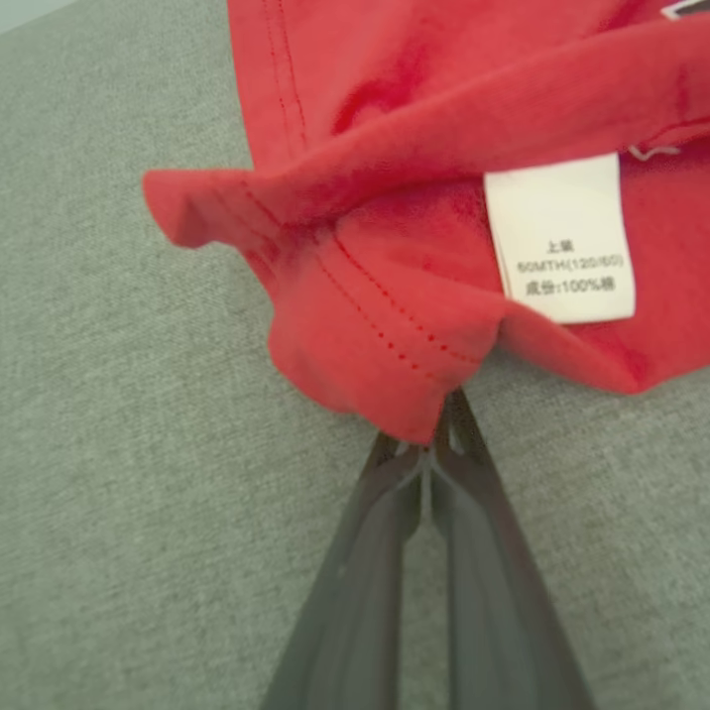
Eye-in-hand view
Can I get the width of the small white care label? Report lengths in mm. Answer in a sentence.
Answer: For the small white care label, the width is 26 mm.
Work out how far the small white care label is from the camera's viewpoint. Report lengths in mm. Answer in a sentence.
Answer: The estimated depth of the small white care label from the camera is 95 mm.
